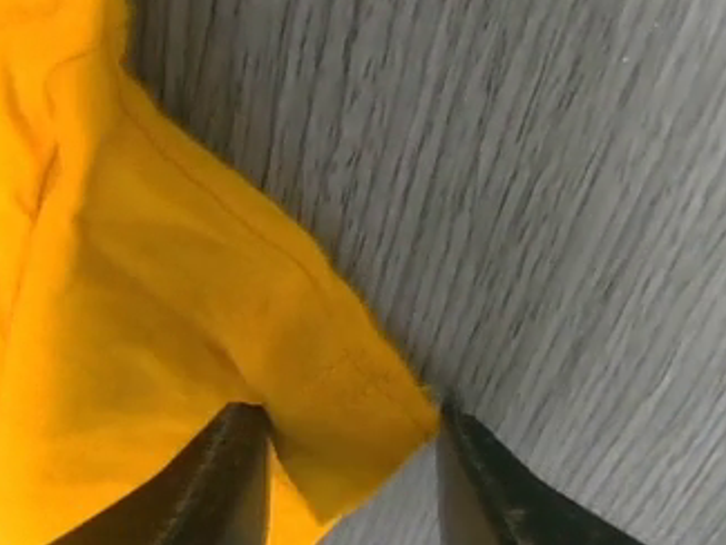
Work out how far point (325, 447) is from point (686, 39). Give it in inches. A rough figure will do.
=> 3 in
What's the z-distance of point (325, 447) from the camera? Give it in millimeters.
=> 152 mm
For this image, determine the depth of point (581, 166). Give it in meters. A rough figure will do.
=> 0.12 m
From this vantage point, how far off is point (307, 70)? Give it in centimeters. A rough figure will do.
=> 12 cm
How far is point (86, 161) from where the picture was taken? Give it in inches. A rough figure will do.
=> 5 in
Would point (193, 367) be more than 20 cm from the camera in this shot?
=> no
